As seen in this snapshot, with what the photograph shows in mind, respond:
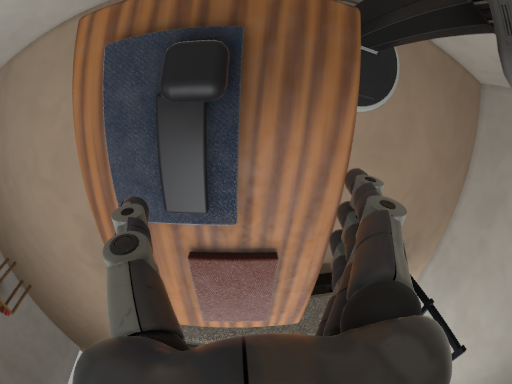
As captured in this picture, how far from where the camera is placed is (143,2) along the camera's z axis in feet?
0.661

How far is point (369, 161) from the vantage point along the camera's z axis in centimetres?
121.9

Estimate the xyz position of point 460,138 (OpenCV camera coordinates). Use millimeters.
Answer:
(2017, -528, 1183)

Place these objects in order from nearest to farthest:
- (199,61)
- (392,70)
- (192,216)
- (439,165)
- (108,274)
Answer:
(108,274), (199,61), (192,216), (392,70), (439,165)

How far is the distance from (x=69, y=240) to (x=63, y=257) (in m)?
0.405

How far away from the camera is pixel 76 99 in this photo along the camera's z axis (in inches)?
10.12

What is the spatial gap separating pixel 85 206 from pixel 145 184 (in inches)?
56.96

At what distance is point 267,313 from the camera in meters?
0.506

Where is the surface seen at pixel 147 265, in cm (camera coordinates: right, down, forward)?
(-5.2, 3.5, 8.2)

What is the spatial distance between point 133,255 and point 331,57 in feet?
1.256

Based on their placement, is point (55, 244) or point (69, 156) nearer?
point (69, 156)

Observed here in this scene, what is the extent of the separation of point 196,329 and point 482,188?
2951 millimetres

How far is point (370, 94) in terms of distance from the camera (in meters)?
0.789

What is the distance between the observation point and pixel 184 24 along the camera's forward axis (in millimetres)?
236

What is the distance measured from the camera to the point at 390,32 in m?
0.446

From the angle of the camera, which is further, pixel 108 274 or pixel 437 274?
pixel 437 274

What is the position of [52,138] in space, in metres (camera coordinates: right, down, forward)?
(-1.553, -0.408, 0.922)

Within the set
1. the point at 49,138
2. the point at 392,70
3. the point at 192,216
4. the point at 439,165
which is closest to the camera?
the point at 192,216

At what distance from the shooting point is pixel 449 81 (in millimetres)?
957

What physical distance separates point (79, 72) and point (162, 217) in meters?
0.352

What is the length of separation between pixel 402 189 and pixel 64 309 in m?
4.991

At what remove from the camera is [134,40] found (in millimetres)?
211

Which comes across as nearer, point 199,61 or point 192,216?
point 199,61
